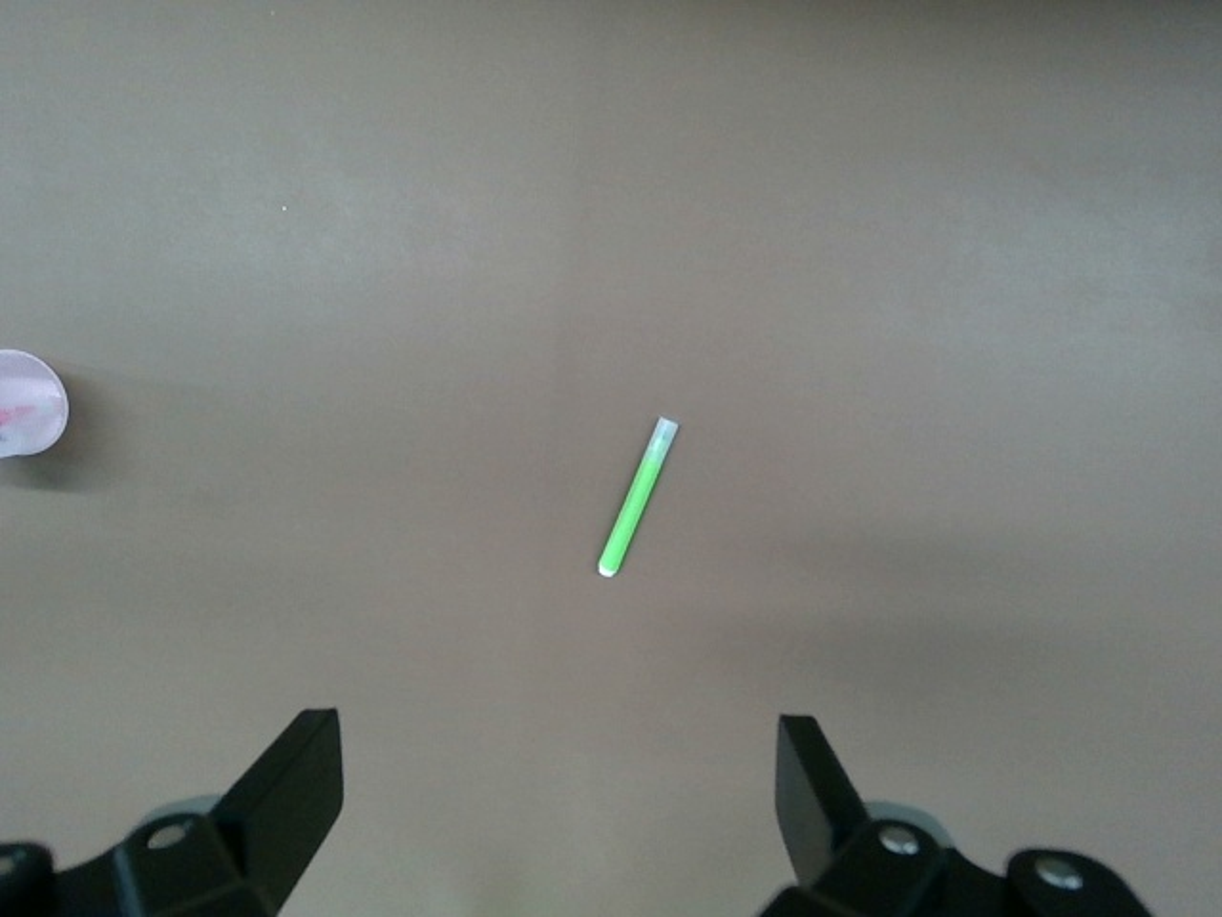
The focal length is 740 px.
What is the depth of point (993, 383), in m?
0.570
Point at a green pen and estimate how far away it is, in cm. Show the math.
Pixel: (663, 434)
Opposite edges: (604, 576), (669, 421)
Size in pixels = √((669 − 604)² + (576 − 421)²) = 168 px
True size ≈ 13.3 cm
Depth = focal length × true size ÷ size in pixels = 740 × 13.3 ÷ 168 = 58.6 cm
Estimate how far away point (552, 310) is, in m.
0.562
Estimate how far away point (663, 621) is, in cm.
60.0
